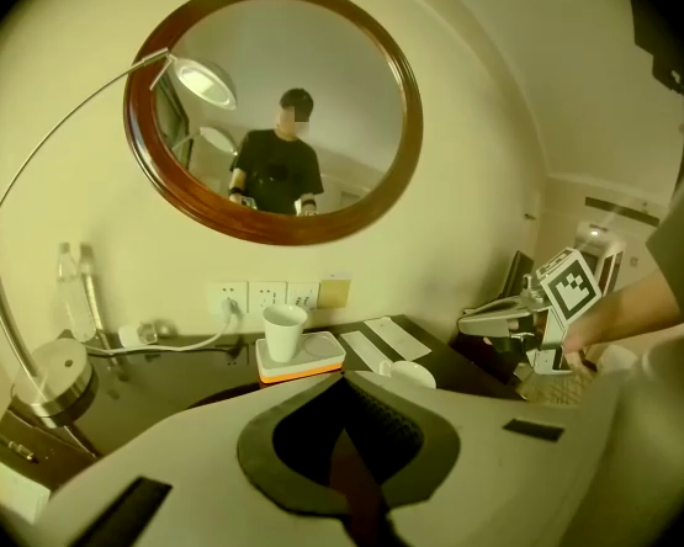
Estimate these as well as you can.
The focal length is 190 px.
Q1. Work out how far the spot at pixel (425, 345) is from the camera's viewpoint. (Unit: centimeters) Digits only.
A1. 54.8

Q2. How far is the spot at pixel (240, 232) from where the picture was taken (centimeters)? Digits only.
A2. 36.0

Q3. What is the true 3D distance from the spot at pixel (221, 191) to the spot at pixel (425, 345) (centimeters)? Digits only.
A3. 69.3

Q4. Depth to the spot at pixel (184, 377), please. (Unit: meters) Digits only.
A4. 0.262

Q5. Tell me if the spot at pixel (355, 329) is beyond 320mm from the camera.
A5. Yes

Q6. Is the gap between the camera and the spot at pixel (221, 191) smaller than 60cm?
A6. Yes

